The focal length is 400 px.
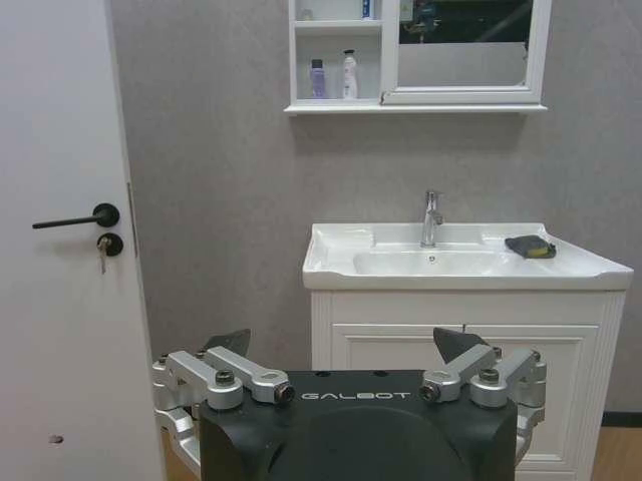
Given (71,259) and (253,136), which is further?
(253,136)

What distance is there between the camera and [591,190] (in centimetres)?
135.5

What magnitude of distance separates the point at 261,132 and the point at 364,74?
0.391 meters

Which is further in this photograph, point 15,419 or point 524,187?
point 524,187

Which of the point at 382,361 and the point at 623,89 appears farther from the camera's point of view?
the point at 623,89

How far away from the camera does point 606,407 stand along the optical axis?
1526 millimetres

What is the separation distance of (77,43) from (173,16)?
0.591 metres

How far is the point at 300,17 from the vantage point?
1.208 meters

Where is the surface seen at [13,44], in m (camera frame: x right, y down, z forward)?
(-0.609, -0.396, 0.770)

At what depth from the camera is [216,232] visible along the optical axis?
142.6 cm

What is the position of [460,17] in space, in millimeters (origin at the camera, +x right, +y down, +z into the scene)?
(408, -678, 1161)

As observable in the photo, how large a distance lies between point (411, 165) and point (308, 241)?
445mm

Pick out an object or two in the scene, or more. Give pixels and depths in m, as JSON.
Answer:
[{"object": "towel", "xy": [529, 246], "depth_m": 1.215}]

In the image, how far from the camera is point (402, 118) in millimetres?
1314

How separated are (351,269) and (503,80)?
75.2cm

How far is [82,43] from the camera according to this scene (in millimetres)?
780

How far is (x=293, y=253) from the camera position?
1435mm

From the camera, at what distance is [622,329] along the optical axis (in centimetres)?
145.9
